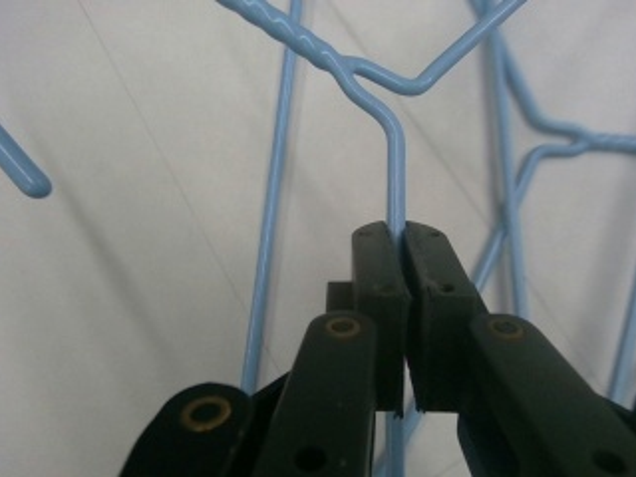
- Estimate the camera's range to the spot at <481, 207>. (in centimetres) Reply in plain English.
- The spot at <481, 207> sits about 15.7 centimeters away.
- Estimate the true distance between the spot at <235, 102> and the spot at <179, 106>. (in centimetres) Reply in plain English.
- roughly 2.3 centimeters
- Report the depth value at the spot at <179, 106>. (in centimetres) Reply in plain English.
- About 18.0 centimeters.
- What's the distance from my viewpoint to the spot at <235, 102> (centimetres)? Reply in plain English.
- Roughly 17.7 centimeters.
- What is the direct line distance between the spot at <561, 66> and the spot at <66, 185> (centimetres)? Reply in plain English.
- Estimated: 20.2 centimeters.
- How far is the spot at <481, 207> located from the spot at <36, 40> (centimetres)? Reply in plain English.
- Best guess: 19.8 centimeters.
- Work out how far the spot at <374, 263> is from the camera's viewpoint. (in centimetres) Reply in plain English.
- I'd estimate 8.8 centimeters.
